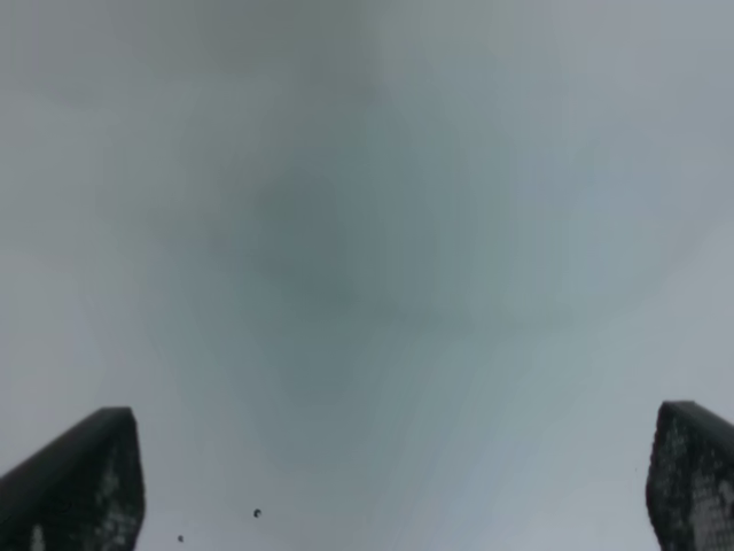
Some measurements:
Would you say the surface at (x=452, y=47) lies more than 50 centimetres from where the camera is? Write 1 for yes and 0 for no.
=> 0
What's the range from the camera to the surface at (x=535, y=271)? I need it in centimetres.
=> It's 27.5 centimetres away.
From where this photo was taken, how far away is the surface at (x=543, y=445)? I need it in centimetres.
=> Estimated at 27.8 centimetres.
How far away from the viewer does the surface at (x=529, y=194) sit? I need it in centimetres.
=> Roughly 27.3 centimetres from the viewpoint.
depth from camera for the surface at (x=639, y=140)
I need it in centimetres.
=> 27.4 centimetres, roughly.
